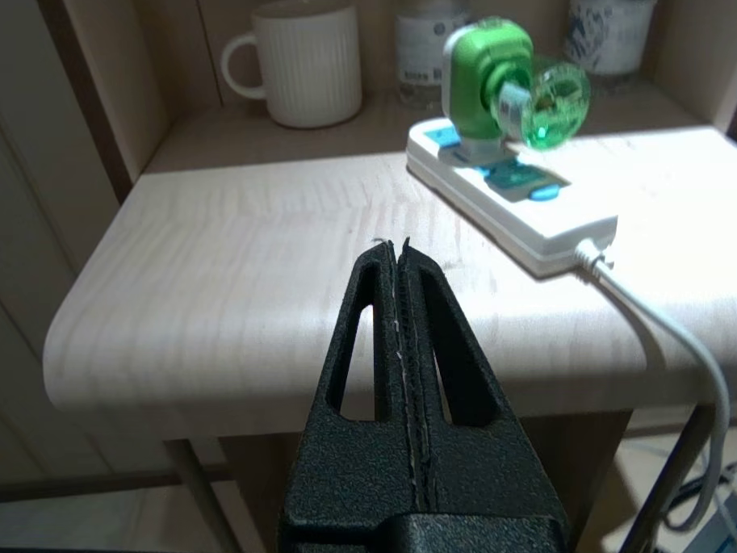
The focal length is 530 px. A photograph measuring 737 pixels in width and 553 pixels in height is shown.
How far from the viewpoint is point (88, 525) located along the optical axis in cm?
96.8

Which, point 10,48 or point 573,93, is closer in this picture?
point 573,93

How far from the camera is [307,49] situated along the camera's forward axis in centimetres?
44.5

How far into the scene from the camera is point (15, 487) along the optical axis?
3.191 ft

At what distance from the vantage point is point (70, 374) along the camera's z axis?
28.8cm

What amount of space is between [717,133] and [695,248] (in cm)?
13.8

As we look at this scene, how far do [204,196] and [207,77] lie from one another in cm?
17.9

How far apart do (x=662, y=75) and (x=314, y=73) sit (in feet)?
1.024

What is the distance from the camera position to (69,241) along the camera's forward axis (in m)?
0.587

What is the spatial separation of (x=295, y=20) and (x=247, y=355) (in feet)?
0.949

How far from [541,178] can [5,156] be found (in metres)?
0.502

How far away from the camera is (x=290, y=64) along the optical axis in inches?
17.76

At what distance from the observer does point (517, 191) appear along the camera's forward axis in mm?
321

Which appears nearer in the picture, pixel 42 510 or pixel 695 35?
pixel 695 35

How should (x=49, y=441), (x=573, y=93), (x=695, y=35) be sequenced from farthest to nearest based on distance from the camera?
(x=49, y=441) → (x=695, y=35) → (x=573, y=93)

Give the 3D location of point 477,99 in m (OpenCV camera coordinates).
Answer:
(0.060, -0.096, 0.290)

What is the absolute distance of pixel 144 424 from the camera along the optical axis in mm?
305

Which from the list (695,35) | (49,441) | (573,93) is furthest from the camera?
(49,441)

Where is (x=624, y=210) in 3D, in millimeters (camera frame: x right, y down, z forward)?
(166, -43, 346)

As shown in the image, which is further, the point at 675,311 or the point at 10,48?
the point at 10,48

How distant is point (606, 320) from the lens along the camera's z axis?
285 mm

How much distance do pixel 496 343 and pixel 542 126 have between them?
0.115 meters

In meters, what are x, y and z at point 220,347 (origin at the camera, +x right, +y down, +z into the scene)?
(-0.083, 0.040, 0.293)
